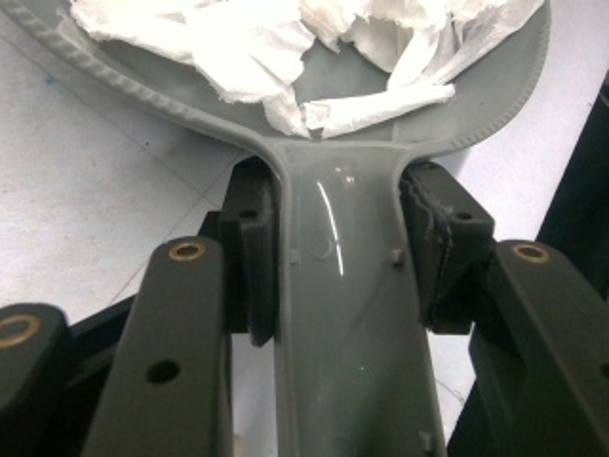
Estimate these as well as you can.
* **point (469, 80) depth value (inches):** 5
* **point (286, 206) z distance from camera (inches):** 4
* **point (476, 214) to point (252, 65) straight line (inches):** 3
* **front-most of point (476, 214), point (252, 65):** point (476, 214)
